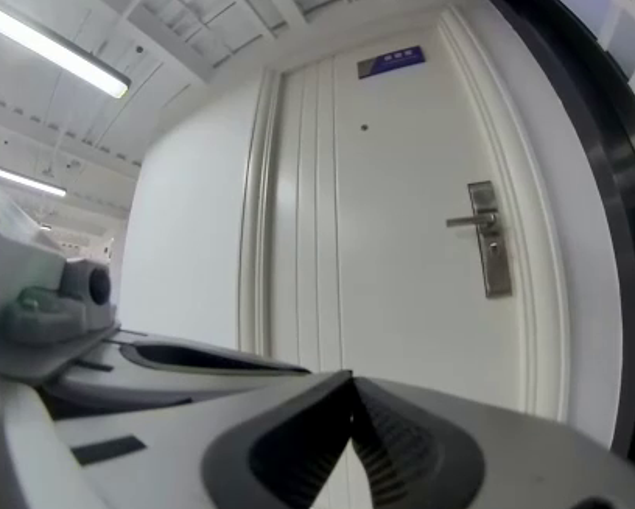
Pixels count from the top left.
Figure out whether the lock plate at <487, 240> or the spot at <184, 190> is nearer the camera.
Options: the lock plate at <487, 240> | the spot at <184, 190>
the lock plate at <487, 240>
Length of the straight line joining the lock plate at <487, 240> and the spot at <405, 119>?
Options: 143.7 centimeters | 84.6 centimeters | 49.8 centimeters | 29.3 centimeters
49.8 centimeters
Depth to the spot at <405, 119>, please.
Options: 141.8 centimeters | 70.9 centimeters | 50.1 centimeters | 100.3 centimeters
70.9 centimeters
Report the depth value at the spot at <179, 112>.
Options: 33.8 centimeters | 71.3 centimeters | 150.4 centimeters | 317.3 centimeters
150.4 centimeters
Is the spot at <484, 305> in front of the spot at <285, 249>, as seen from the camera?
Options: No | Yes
Yes
